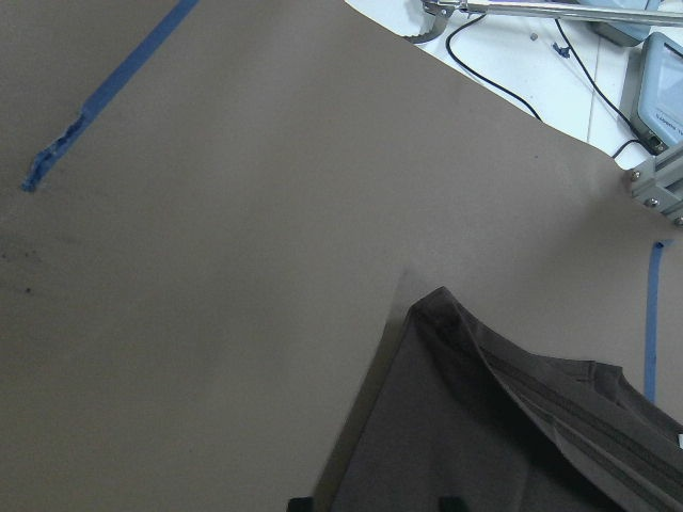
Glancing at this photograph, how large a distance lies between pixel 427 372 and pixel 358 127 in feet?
0.56

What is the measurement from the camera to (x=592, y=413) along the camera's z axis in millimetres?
317

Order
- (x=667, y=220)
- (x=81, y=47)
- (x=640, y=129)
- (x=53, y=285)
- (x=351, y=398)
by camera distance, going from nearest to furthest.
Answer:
1. (x=53, y=285)
2. (x=351, y=398)
3. (x=81, y=47)
4. (x=667, y=220)
5. (x=640, y=129)

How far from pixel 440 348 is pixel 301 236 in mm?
106

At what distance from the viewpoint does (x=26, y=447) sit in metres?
0.21

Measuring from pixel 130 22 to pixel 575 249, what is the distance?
345 mm

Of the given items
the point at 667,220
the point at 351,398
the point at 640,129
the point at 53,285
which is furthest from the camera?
the point at 640,129

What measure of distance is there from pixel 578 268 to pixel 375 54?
221 millimetres

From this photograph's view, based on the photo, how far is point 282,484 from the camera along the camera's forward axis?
0.779 feet

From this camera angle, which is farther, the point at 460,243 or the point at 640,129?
the point at 640,129

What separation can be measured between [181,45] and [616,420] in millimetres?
371

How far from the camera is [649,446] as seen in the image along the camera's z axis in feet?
1.05

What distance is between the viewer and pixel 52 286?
0.24 meters

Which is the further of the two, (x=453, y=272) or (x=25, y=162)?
(x=453, y=272)

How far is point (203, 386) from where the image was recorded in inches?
9.55

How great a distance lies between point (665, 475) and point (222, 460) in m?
0.28

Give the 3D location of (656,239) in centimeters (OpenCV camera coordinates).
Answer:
(25.9, -1.6, 40.8)

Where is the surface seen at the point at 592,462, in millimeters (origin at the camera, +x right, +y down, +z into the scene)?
(153, 124, 302)

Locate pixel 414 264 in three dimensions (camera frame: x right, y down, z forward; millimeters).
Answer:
(46, 3, 315)

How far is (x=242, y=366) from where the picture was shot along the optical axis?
25.3 centimetres

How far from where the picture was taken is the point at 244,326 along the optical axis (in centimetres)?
26.2

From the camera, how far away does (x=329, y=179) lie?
0.32 metres

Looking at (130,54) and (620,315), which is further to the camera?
(620,315)
